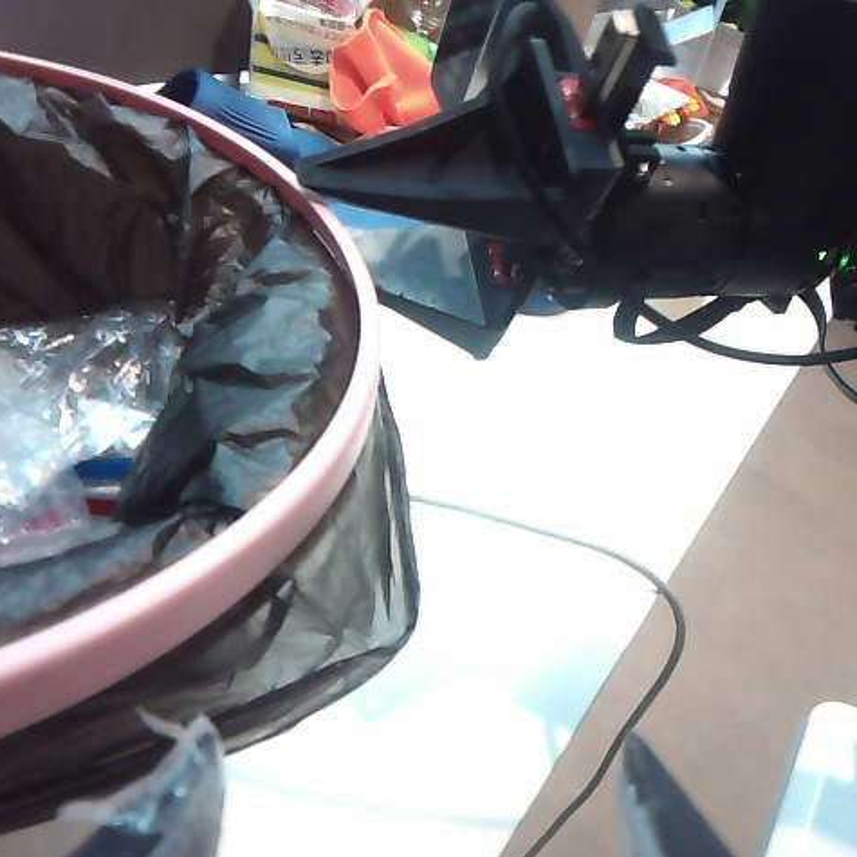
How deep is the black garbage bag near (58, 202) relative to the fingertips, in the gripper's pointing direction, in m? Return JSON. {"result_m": 0.180}
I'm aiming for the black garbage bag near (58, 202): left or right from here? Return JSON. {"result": "left"}
